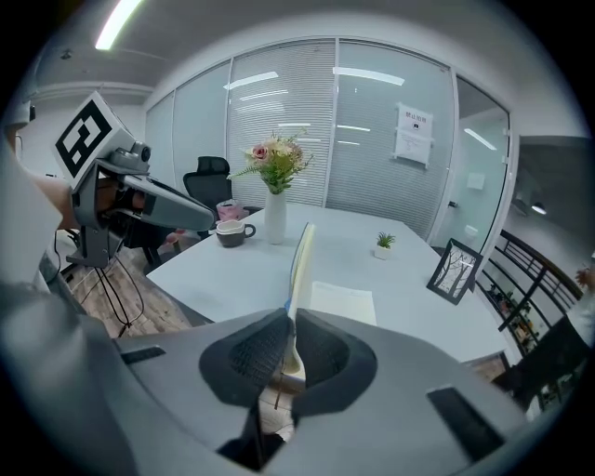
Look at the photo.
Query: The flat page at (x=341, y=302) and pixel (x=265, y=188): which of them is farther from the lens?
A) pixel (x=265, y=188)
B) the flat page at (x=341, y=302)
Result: A
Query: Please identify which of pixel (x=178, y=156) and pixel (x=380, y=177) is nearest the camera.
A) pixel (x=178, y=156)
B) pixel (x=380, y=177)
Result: B
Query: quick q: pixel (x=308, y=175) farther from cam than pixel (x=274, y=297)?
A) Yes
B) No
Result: A
